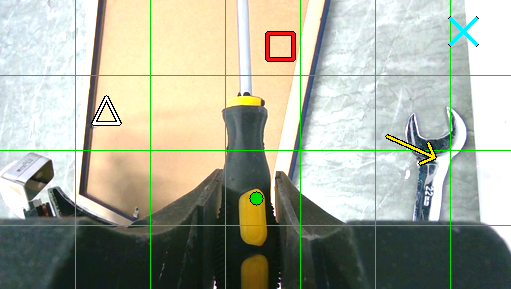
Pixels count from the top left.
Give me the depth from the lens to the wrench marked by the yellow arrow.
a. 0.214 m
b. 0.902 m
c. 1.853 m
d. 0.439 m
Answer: a
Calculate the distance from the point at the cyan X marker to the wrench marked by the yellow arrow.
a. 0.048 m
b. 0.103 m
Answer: b
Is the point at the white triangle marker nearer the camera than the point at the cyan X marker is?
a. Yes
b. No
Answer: b
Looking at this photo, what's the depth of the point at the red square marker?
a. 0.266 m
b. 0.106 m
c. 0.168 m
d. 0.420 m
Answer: a
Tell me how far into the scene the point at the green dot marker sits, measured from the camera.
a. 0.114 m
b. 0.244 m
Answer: a
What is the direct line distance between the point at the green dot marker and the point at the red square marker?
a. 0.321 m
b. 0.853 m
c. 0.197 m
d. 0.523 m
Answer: c
